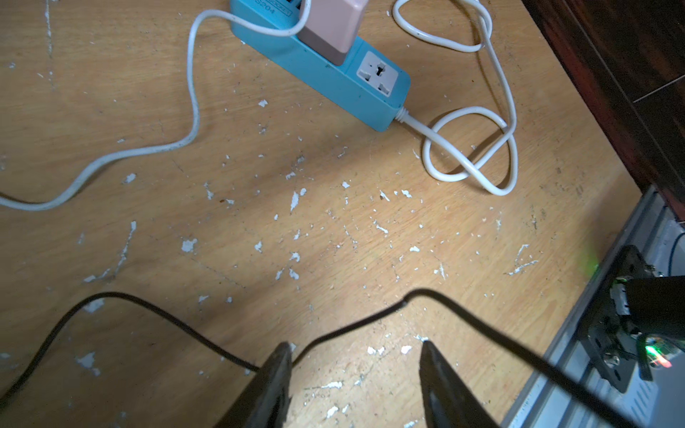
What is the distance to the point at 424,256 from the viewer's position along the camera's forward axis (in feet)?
0.70

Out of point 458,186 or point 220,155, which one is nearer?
point 220,155

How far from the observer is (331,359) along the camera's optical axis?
0.535 ft

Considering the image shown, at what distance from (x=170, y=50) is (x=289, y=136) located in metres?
0.10

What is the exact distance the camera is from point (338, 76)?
199mm

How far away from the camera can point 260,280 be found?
0.523 feet

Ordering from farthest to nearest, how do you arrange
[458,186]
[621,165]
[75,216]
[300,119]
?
[621,165] → [458,186] → [300,119] → [75,216]

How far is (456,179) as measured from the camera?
242 mm

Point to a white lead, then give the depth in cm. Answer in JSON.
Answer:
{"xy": [193, 93], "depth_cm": 16.7}

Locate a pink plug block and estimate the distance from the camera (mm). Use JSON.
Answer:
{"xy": [330, 26], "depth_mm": 170}

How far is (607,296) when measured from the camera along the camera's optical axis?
28.4cm

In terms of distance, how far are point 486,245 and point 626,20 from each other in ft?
1.61

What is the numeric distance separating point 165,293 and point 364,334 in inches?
5.11

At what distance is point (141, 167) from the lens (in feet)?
0.50

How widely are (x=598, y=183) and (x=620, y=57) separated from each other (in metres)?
0.23

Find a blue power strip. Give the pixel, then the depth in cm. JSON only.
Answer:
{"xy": [334, 74], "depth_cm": 19.9}

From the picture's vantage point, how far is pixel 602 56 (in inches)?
17.16

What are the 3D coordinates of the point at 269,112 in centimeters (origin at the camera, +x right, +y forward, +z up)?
(-6.6, 19.5, 7.9)

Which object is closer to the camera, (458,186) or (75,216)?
(75,216)

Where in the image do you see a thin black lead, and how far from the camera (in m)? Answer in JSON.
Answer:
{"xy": [148, 306], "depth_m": 0.135}

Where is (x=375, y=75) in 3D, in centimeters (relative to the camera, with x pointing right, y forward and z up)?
(2.2, 20.8, 11.5)
